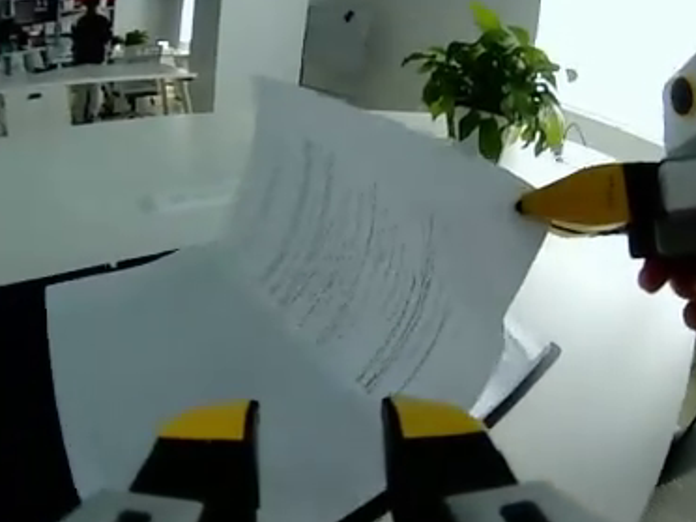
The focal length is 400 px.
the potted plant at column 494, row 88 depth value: 75 cm
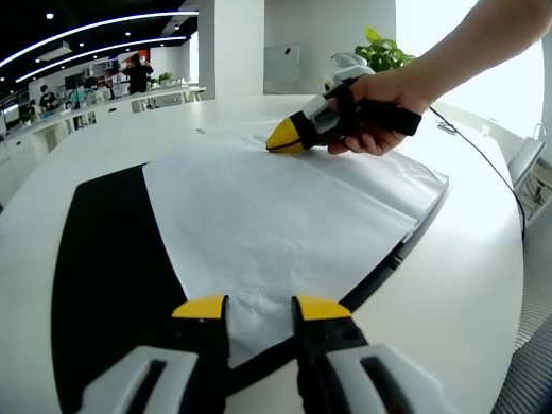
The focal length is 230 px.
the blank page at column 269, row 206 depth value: 20 cm
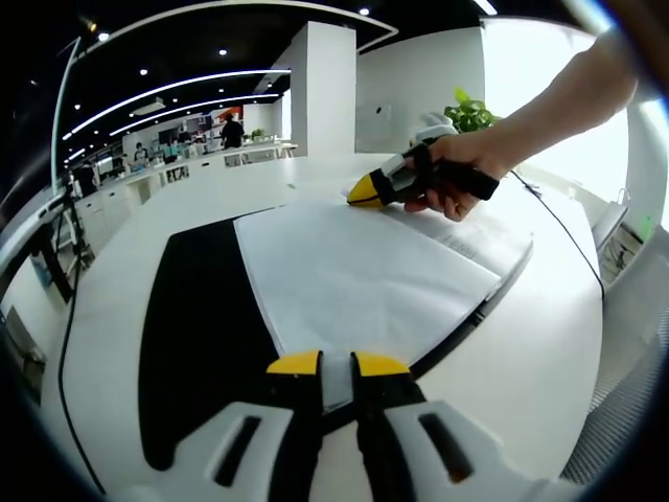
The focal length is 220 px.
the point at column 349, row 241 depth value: 24 cm
